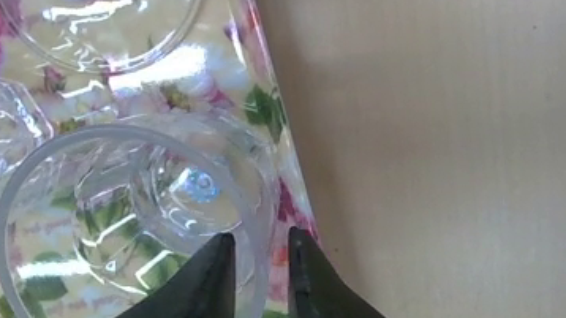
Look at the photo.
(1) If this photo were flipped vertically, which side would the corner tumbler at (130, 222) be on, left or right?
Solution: left
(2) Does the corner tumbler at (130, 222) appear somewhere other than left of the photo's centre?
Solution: no
